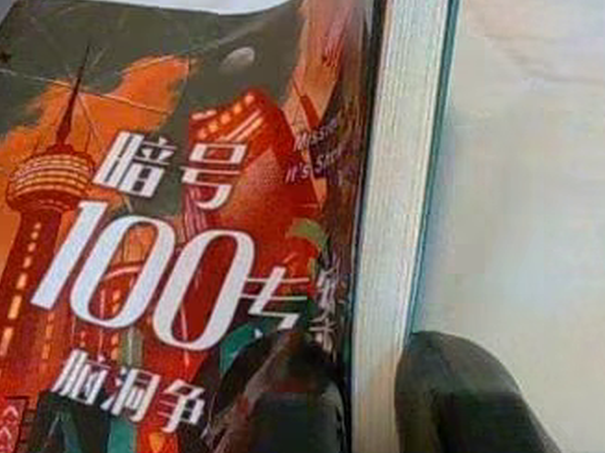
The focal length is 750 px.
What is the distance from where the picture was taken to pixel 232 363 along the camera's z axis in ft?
0.428

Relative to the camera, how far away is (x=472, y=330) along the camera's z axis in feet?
0.429

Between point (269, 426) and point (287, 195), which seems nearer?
point (269, 426)

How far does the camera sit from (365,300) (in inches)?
3.79

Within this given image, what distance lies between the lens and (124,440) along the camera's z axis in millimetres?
128

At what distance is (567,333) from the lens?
132 millimetres

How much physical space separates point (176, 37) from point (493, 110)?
76 mm

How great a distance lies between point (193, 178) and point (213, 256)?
0.021 metres

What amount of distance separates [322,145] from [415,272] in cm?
5.4

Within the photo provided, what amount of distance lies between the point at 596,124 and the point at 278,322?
3.08 inches

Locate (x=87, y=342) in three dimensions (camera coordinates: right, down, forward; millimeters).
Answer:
(-41, 22, 142)

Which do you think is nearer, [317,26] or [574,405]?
[574,405]

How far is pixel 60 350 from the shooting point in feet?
0.469

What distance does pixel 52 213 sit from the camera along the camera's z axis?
0.160m

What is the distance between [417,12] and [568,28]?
8.8cm

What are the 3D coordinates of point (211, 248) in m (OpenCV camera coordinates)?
(-0.017, 0.005, 0.147)

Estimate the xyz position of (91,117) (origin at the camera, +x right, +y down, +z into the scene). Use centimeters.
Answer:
(-4.7, -2.4, 17.4)

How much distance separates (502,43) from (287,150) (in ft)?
0.179

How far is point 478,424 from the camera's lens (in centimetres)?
7.1

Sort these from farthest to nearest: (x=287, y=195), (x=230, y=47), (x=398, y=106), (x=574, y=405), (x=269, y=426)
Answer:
(x=230, y=47) → (x=287, y=195) → (x=574, y=405) → (x=398, y=106) → (x=269, y=426)

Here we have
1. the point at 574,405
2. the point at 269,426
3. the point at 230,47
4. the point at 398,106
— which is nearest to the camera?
the point at 269,426

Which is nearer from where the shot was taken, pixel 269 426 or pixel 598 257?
pixel 269 426

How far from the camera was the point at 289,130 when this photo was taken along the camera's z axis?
155mm
